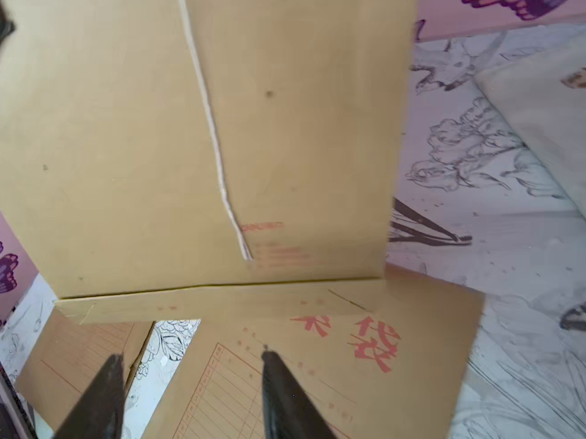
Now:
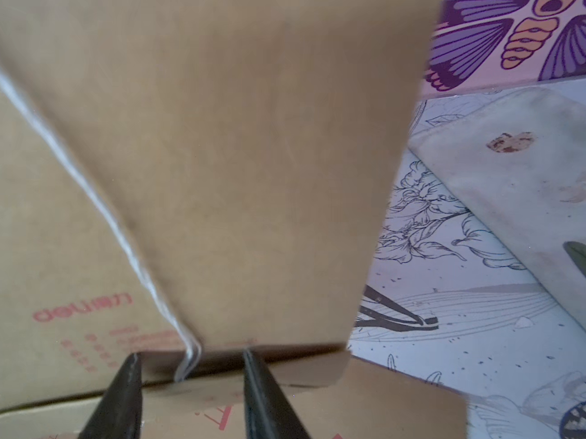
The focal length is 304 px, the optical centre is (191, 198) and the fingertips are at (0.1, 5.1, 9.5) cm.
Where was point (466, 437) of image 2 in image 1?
[478, 323]
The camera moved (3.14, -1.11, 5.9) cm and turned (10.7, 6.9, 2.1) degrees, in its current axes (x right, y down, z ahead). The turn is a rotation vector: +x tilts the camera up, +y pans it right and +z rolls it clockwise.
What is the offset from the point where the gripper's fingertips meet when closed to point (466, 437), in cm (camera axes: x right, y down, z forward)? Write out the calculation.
Match in image 1: (478, 323)
Lens distortion: small
Corrected for the turn = (478, 323) rotated by (-10.7, -6.9, -2.1) degrees = (442, 368)
Shift in y = 368 - 437 = -69 px
Pixels from centre = 368 - 198 = 170 px
Depth = (focal length * move down - pixels from centre * move ahead) / shift = (304 * (-1.11) - 170 * 5.9) / (-69) = (-337.44 - 1003) / (-69) = -1340.44 / (-69) = 19.4 cm
Right of the camera: about 17.6 cm
Down from the camera: about 14.3 cm
From the fingertips = (right, down, depth) - fingertips = (17.6, 14.3, 19.4) - (0.1, 5.1, 9.5) = (17.5, 9.2, 9.9) cm
Between the fingers? no
